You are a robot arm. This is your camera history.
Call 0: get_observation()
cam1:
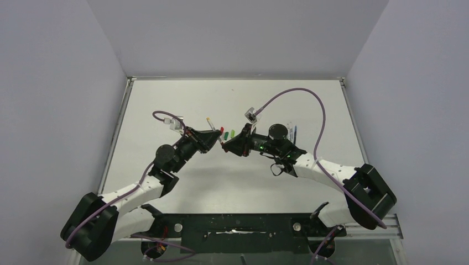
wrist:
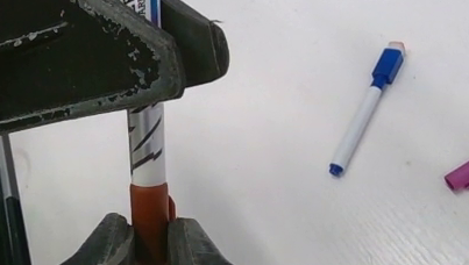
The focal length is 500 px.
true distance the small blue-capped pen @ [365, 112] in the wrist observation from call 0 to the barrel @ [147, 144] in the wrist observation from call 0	10.4 inches
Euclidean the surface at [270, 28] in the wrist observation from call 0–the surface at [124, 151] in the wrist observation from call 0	6.8 inches
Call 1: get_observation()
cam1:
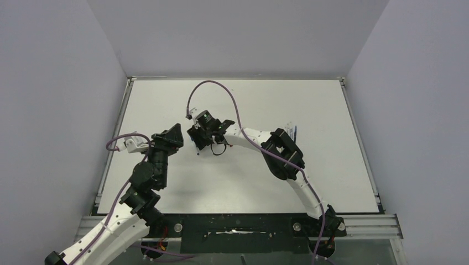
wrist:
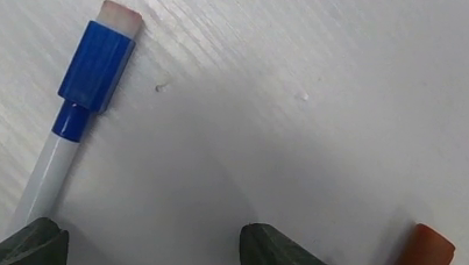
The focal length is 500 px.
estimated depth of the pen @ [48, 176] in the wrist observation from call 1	5.7 inches
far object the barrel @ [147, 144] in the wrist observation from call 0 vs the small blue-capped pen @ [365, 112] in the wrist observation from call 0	the small blue-capped pen
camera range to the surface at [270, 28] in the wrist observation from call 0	18.4 inches
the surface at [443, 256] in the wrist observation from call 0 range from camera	11.9 inches
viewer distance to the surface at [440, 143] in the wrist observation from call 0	13.5 inches
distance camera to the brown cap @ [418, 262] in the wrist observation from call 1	5.8 inches
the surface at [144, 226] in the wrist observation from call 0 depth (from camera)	5.5 inches
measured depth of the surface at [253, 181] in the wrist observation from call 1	5.9 inches
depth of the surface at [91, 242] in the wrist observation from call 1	5.8 inches
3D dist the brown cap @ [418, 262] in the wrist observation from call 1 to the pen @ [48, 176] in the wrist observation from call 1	4.3 inches
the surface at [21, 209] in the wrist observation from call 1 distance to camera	5.7 inches
